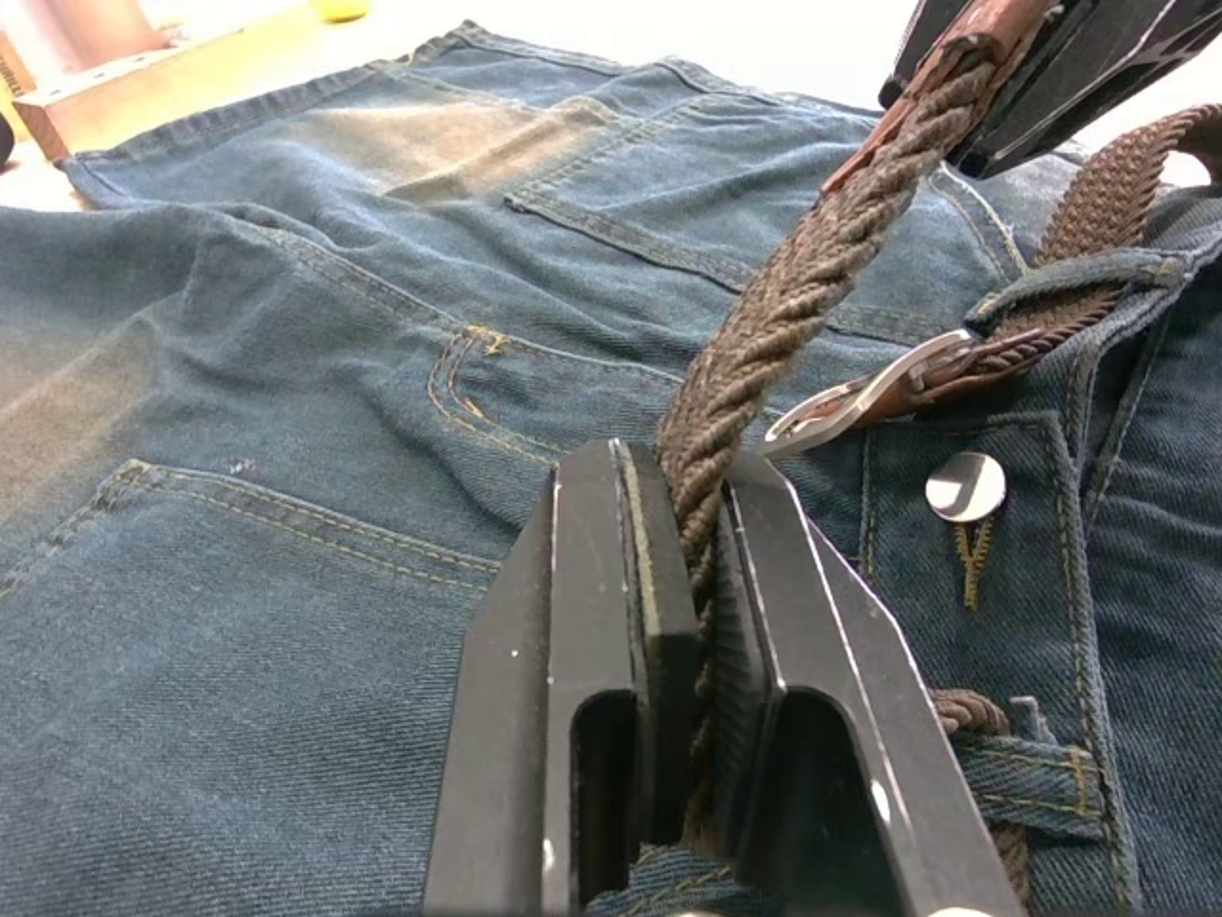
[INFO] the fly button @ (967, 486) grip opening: 1.8 centimetres.
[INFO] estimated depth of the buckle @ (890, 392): 17.5 centimetres.
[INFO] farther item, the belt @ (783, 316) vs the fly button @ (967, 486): The fly button.
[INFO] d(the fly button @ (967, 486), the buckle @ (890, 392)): 2.8 centimetres.
